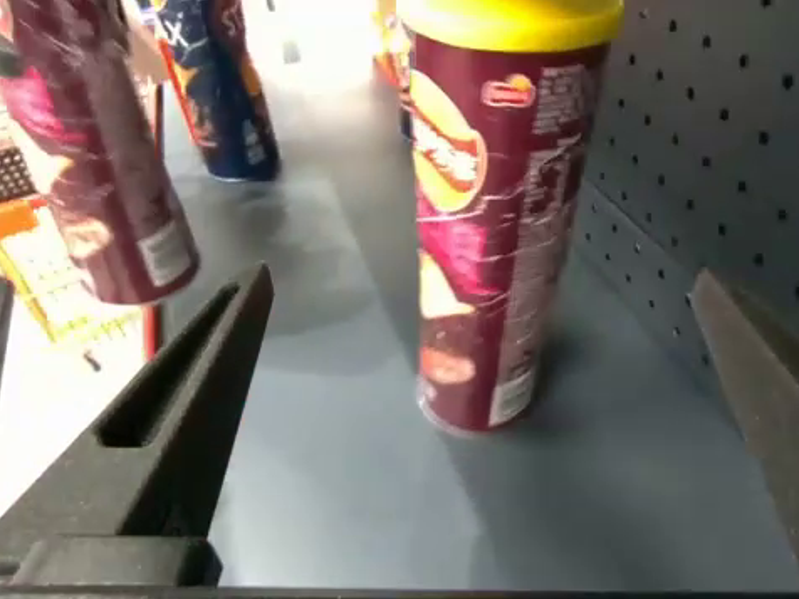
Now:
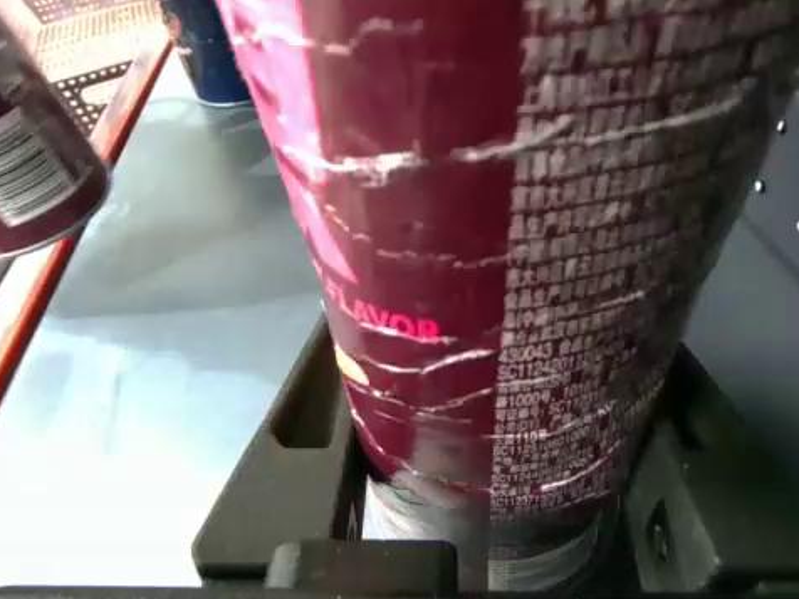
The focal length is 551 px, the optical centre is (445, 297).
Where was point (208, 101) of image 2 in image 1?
[218, 176]
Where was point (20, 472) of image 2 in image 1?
hidden
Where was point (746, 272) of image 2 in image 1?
[584, 283]
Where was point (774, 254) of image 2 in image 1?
[596, 272]
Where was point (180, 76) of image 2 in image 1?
[176, 160]
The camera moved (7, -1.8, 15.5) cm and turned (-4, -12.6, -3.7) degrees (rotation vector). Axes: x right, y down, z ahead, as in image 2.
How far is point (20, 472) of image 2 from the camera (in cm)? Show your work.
Match in image 1: hidden, so can't triangulate
Depth by eye ≈ 18.7 cm
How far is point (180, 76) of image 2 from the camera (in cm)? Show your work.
Match in image 1: (176, 160)
Lens distortion: small
Corrected for the turn = (176, 160) rotated by (4, 12.6, 3.7) degrees = (320, 118)
Disparity in x = 320 − 180 = 140 px
Pixels from centre = 320 − 445 = -125 px
Depth = (focal length × move right − pixels from centre × move ahead) ÷ disparity = (551 × 7 − (-125) × 15.5) ÷ 140 = (3857 − (-1937.5)) ÷ 140 = 5794.5 ÷ 140 = 41.4 cm
